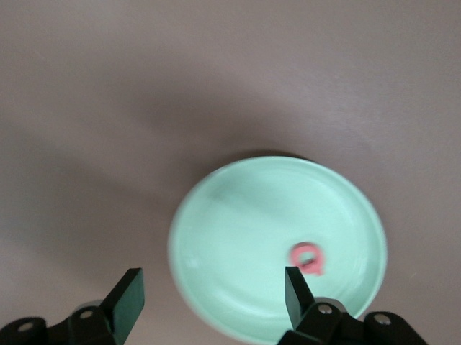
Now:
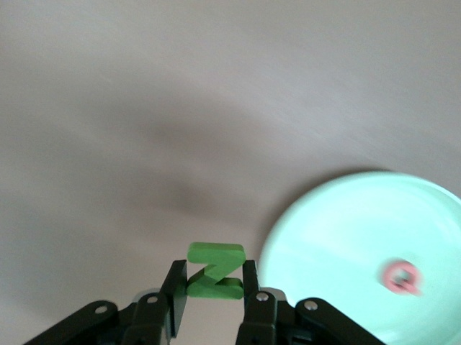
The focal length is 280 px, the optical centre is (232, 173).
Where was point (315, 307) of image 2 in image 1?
on the gripper
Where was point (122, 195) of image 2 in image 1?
[57, 162]
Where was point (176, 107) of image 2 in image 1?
[102, 83]
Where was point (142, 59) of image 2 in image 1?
[71, 36]
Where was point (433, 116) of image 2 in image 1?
[339, 104]
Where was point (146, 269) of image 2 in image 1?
[79, 232]
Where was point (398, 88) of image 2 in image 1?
[306, 75]
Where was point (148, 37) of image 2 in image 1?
[75, 15]
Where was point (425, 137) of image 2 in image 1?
[331, 124]
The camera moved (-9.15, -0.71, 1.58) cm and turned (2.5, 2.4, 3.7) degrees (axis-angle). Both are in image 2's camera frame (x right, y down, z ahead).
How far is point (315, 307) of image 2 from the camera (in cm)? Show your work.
Same point in image 1: it moves with the camera, so can't triangulate
Estimated depth ≈ 10.5 cm
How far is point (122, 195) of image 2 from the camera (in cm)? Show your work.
Same point in image 1: (57, 162)
Lens distortion: small
With the camera's turn undone = (57, 162) rotated by (-2.5, -2.4, -3.7) degrees = (40, 186)
Shift in x = 40 - 122 = -82 px
Pixels from centre = 40 - 232 = -192 px
Depth = (focal length × move right - pixels from centre × move ahead) / shift = (280 × (-9.15) - (-192) × 1.58) / (-82) = (-2562 - (-303.36)) / (-82) = -2258.64 / (-82) = 27.5 cm
